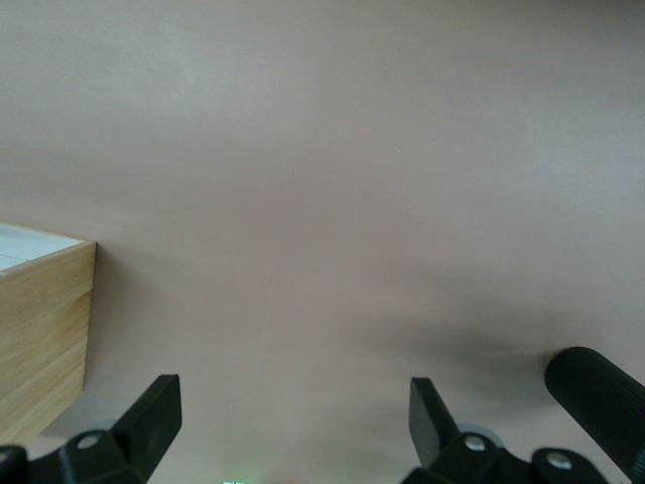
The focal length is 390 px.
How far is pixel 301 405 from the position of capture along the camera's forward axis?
61.1cm

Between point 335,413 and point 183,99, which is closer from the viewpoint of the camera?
point 183,99

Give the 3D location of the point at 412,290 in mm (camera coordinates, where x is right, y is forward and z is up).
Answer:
(127, 565, -69)

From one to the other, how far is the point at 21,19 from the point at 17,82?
0.08 m

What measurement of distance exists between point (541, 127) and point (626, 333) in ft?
1.10

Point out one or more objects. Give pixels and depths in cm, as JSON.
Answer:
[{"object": "box", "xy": [41, 337], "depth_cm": 48.3}]

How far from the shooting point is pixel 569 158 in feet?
1.70

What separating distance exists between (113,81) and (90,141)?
88mm

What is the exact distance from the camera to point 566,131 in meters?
0.51

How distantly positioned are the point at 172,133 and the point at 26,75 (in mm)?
203

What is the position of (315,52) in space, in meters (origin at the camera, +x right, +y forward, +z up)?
(-0.012, 0.496, 0.244)

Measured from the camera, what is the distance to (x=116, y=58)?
1.649ft

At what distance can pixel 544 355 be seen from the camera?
584 millimetres

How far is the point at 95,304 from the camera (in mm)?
581

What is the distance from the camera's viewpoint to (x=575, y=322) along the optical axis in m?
0.57

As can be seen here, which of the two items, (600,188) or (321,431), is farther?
(321,431)

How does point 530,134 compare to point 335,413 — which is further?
point 335,413

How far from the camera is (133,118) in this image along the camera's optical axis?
0.52 m
